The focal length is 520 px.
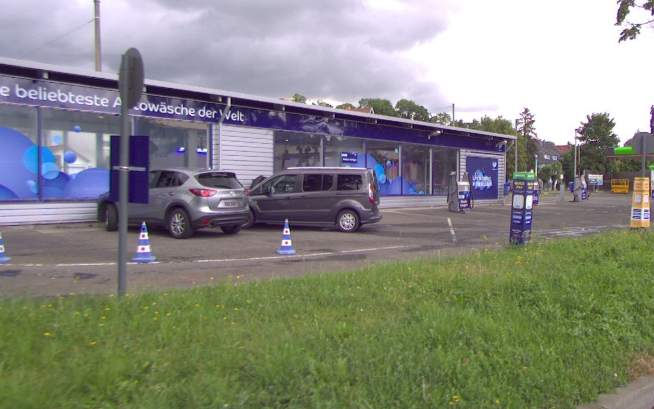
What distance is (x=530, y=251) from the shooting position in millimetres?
8115

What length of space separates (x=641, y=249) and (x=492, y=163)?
22.9 m

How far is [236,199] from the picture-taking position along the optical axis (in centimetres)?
1276

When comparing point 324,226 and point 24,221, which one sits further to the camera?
point 324,226

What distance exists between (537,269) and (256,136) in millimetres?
13526

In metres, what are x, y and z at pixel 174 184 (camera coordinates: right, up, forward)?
(-3.60, 0.45, 12.64)

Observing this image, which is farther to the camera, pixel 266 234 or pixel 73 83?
pixel 73 83

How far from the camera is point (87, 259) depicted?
9160 mm

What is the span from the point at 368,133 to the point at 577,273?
1679 cm

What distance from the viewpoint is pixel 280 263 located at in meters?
8.85

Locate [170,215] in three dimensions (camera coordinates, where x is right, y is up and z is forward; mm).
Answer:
(-3710, -263, 12689)

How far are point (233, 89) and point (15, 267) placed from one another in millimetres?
10004

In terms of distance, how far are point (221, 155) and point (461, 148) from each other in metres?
14.9

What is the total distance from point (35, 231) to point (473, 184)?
21.6 meters

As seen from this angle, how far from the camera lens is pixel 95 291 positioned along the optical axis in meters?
6.58

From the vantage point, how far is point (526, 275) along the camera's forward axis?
19.4 ft

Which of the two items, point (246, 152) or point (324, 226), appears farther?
point (246, 152)

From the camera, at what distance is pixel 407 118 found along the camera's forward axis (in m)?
23.3

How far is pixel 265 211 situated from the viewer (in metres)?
15.1

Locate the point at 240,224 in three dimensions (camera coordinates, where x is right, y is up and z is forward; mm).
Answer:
(-2208, -499, 13569)

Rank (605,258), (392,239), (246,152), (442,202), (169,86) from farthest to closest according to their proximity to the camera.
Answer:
1. (442,202)
2. (246,152)
3. (169,86)
4. (392,239)
5. (605,258)

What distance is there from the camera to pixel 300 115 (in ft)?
65.5

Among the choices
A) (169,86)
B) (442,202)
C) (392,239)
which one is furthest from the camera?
(442,202)
